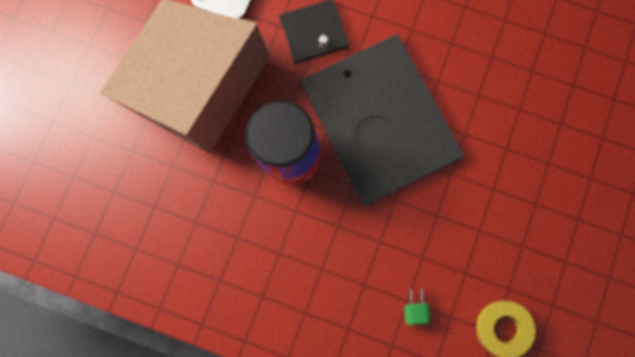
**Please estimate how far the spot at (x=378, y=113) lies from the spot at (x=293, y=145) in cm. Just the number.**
14.9

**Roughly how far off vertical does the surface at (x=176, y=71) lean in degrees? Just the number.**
60

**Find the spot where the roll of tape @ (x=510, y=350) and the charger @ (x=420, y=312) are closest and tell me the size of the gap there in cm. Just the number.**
5.6

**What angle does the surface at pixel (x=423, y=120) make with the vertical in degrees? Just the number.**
90

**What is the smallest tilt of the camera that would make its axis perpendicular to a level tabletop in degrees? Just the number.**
12

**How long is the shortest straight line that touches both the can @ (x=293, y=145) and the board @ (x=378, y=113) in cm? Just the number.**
1.3

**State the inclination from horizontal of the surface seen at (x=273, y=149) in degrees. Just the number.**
0

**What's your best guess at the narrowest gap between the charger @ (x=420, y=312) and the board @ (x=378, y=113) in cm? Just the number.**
11.2

